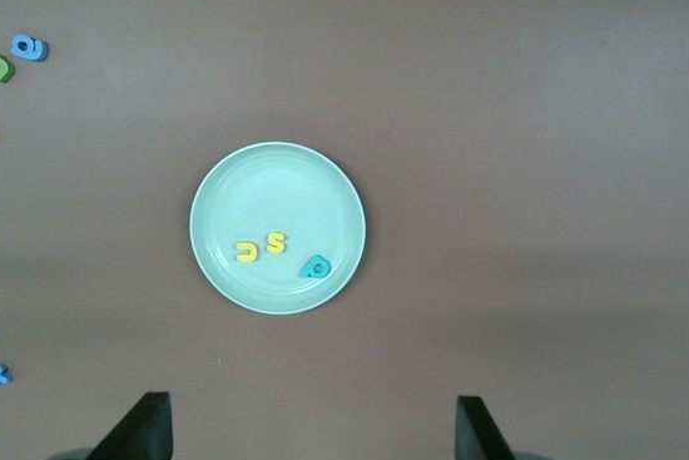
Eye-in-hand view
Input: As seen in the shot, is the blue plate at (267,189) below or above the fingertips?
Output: Above
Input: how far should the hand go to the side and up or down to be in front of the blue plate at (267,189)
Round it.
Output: Left by 8 centimetres; up by 6 centimetres
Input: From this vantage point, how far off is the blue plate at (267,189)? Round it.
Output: About 56 centimetres
